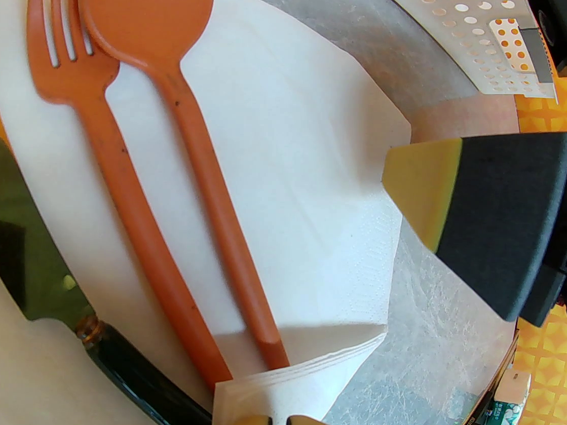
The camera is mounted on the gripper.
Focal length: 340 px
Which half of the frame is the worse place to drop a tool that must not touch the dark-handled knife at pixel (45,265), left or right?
left
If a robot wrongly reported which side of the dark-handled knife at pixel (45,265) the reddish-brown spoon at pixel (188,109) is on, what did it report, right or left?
left
